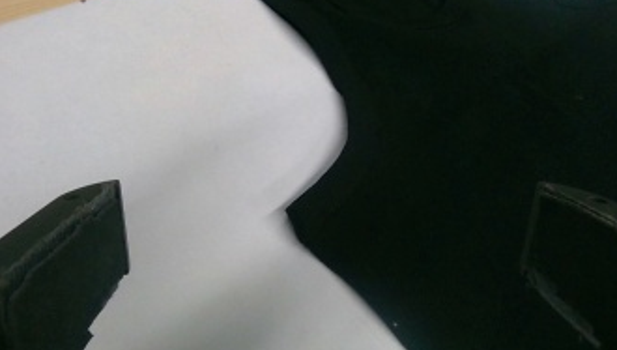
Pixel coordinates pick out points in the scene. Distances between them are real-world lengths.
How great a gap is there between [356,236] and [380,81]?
3.97 inches

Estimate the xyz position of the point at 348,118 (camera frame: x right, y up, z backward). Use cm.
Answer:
(2.1, 3.0, -22.0)

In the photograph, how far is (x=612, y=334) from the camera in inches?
2.91

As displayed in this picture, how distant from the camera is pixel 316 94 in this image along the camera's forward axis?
22.9 cm

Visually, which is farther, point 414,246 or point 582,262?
point 414,246

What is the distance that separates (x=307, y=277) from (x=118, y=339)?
7.6cm

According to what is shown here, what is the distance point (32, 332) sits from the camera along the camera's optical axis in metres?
0.059

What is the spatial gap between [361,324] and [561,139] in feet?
0.568

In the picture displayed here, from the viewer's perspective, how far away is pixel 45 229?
6.6 cm

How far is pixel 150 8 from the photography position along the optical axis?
0.775 feet

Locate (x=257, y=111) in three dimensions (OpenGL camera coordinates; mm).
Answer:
(-27, 34, -214)

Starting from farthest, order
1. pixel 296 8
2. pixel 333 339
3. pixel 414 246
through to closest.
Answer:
pixel 296 8 → pixel 414 246 → pixel 333 339

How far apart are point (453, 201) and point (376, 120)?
0.189 feet

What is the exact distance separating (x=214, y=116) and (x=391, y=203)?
99 millimetres

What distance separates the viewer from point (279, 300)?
0.166m

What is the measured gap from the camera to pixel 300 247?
0.588 feet

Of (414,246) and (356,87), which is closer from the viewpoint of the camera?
(414,246)

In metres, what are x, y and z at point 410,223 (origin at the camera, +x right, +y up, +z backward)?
(0.048, -0.023, -0.195)

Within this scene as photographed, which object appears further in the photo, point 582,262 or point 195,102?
point 195,102

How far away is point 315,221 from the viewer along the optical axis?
183 mm

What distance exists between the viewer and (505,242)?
0.659ft

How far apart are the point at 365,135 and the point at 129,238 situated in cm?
12.5

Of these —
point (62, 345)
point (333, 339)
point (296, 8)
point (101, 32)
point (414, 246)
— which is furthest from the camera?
point (296, 8)
